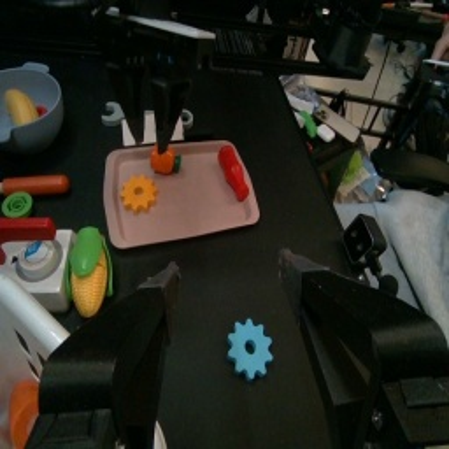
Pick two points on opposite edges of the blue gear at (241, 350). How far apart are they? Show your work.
Real size ≈ 4.5 cm
Edges: (228, 352), (266, 348)
Apparent size = √((266 - 228)² + (352 - 348)²) = 38 px
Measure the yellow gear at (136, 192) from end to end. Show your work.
Real size ≈ 5.0 cm
Edges: (126, 182), (149, 205)
Apparent size = √((149 - 126)² + (205 - 182)²) = 33 px
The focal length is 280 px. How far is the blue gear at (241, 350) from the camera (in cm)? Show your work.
Depth = focal length · real size / apparent size = 280 · 4.5 / 38 = 33.2 cm
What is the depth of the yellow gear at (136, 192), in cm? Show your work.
Depth = focal length · real size / apparent size = 280 · 5.0 / 33 = 42.4 cm
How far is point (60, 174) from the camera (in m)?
0.423
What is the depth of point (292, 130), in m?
0.577
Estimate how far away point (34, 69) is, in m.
0.470
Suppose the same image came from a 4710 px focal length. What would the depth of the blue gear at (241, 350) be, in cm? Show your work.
Depth = focal length · real size / apparent size = 4710 · 4.5 / 38 = 557.8 cm
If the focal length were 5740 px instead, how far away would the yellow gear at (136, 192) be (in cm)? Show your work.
Depth = focal length · real size / apparent size = 5740 · 5.0 / 33 = 869.7 cm
